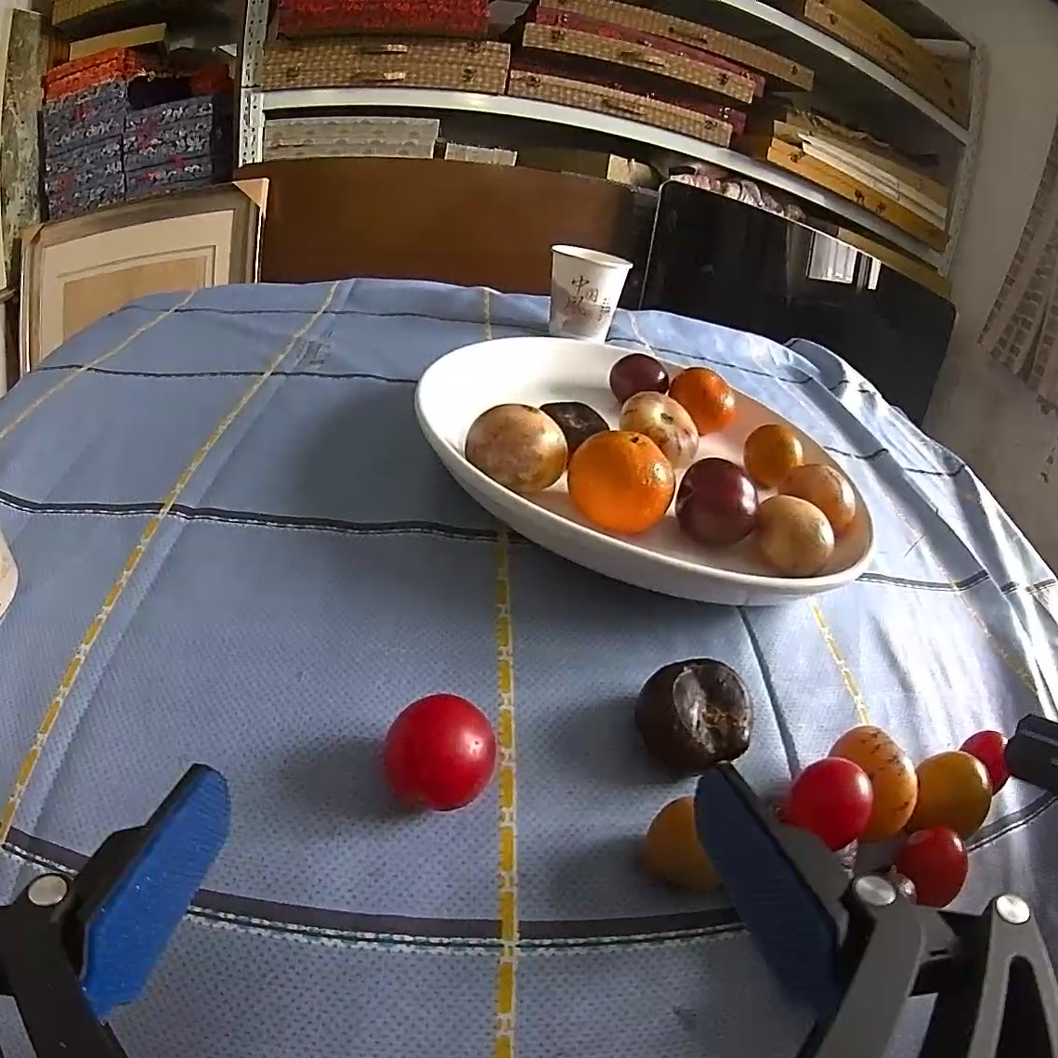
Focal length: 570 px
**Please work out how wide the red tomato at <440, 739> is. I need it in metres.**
0.030 m.

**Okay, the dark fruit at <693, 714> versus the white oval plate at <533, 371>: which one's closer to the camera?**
The dark fruit.

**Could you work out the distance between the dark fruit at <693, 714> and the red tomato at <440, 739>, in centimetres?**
8.2 cm.

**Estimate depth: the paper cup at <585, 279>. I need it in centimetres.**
42.1 cm.

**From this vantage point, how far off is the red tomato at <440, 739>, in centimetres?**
14.7 cm.

